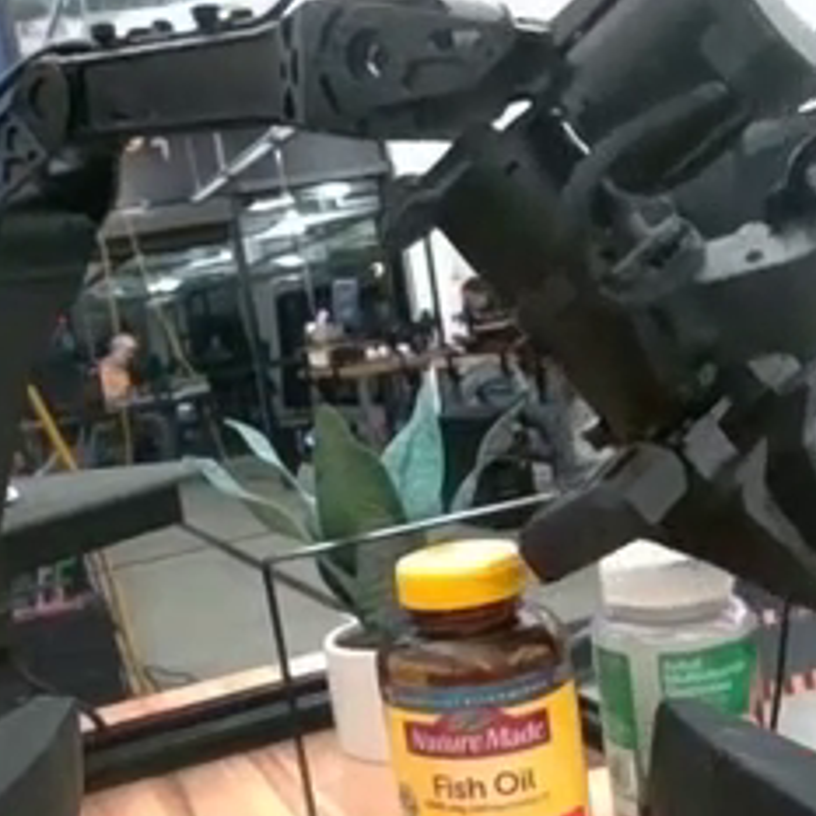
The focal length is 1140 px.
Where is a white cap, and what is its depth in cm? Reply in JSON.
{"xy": [649, 576], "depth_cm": 44.6}
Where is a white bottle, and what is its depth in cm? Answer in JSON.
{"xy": [674, 639], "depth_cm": 44.0}
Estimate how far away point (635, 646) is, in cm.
44.9
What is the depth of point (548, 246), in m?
0.394
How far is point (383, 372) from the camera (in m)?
4.898
